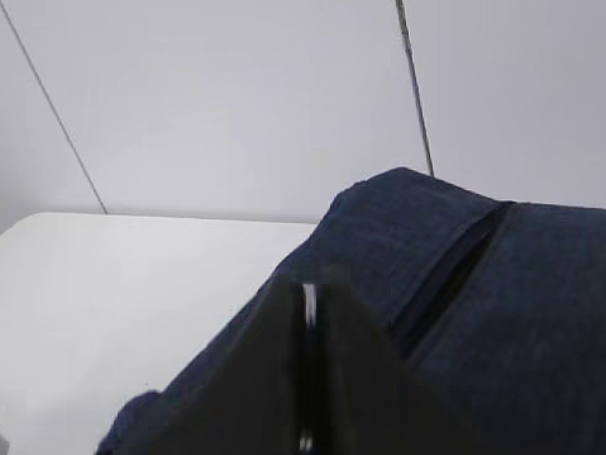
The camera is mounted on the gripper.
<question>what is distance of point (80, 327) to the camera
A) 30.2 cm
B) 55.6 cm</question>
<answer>B</answer>
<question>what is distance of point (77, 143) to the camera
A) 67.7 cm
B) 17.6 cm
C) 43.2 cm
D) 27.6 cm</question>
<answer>A</answer>
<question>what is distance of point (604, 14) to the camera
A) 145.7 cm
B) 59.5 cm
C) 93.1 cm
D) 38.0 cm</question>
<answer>D</answer>
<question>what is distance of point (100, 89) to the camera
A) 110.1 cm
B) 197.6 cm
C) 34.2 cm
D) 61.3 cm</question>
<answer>D</answer>
